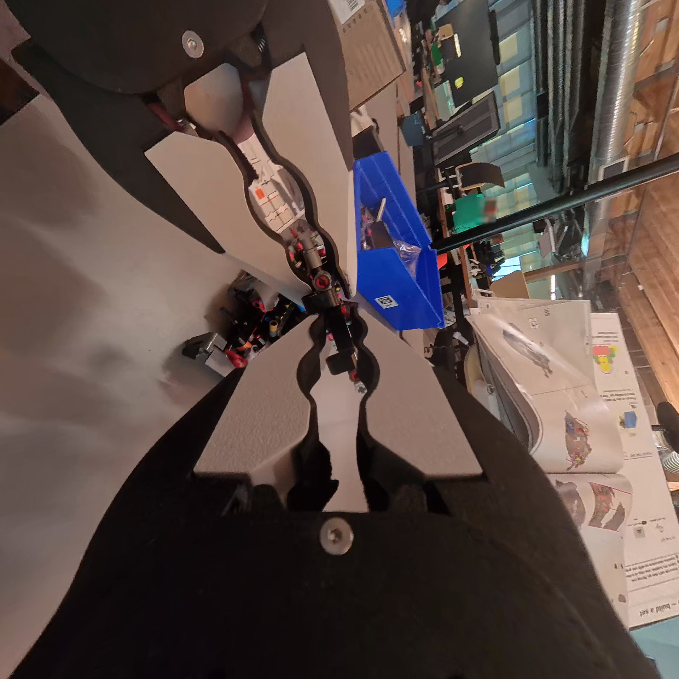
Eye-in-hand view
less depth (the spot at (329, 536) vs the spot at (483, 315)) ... spot at (329, 536)
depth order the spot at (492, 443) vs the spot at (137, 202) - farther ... spot at (137, 202)
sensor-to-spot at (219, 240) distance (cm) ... 11.8
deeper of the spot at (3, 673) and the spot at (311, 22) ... spot at (3, 673)
